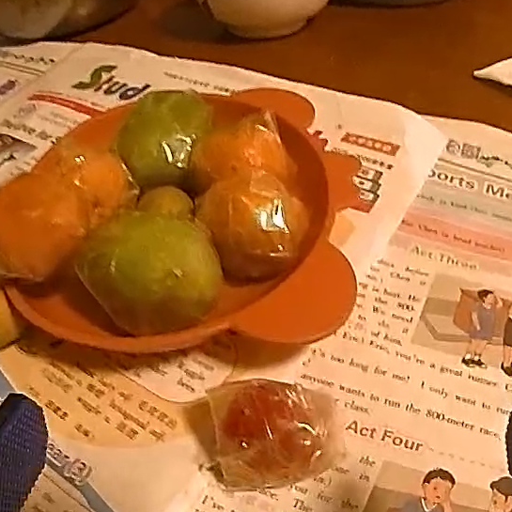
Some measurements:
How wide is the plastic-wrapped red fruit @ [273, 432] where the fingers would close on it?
around 33 millimeters
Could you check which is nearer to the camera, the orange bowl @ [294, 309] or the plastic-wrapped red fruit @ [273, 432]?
the plastic-wrapped red fruit
